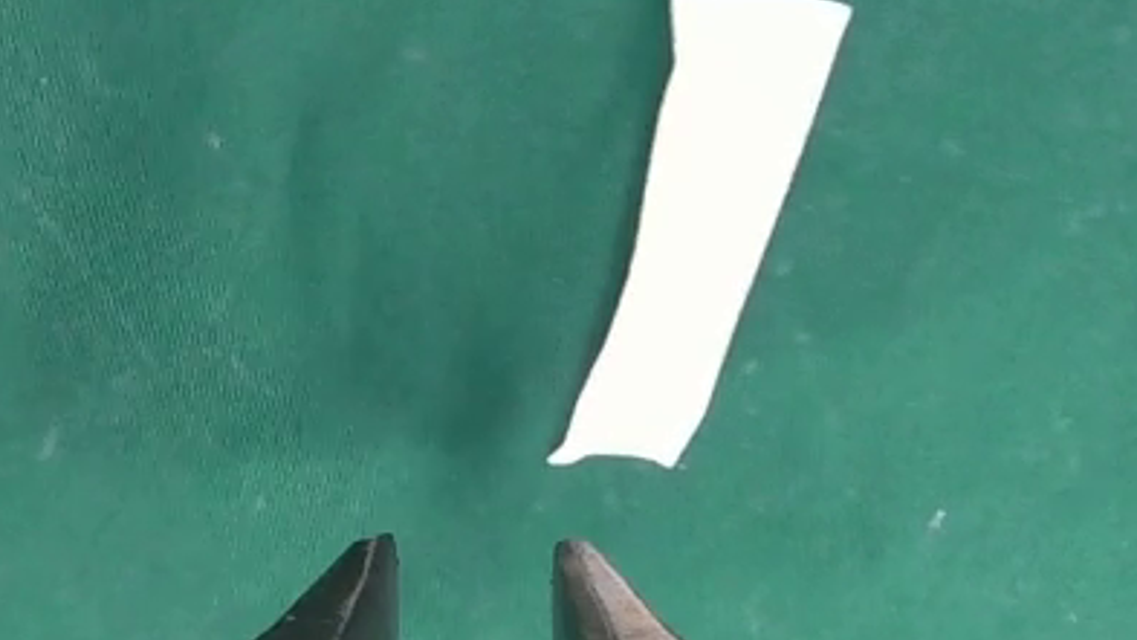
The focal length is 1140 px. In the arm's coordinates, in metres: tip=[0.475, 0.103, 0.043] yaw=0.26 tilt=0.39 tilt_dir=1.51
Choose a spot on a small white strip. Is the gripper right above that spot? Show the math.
Small white strip: at (707, 227)
Where the gripper would land: (451, 468)
Gap right in the picture ≈ 0.035 m
Gap up in the picture ≈ 0.037 m
Picture right, in the arm's axes = (cos(yaw), sin(yaw)) = (cos(0.26), sin(0.26)) = (0.966, 0.257)
Picture up, in the arm's axes = (-sin(yaw), cos(yaw)) = (-0.257, 0.966)
Move = gap right × picture right + gap up × picture up = 0.035 × (0.966, 0.257) + 0.037 × (-0.257, 0.966) = (0.024, 0.045) m
New position = tip + move = (0.475, 0.103) + (0.024, 0.045) = (0.499, 0.148) m
Length of the move = √(0.024² + 0.045²) = 0.051 m
Lined up (within 0.02 m)? 0.051 ≥ 0.02, so no
